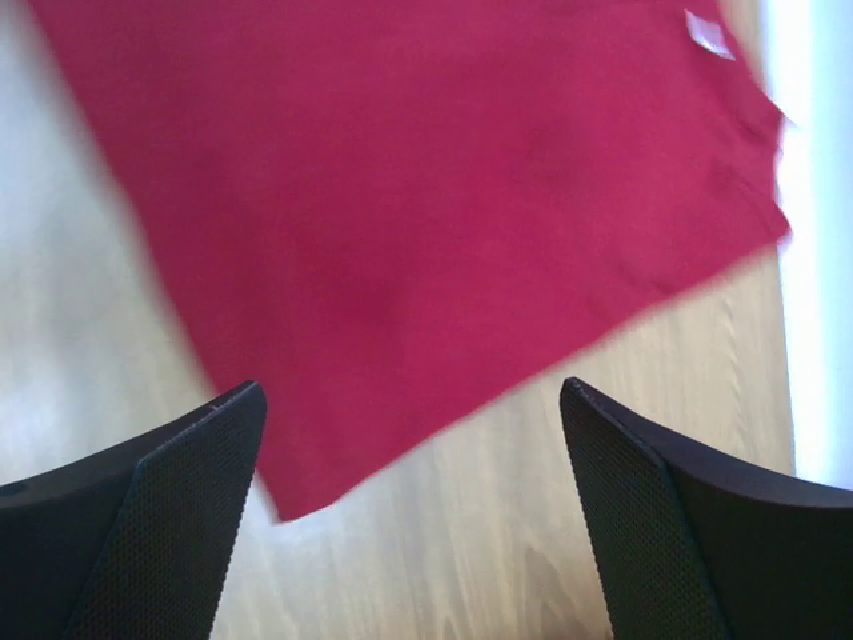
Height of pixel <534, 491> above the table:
0.0 cm
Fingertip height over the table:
12.1 cm
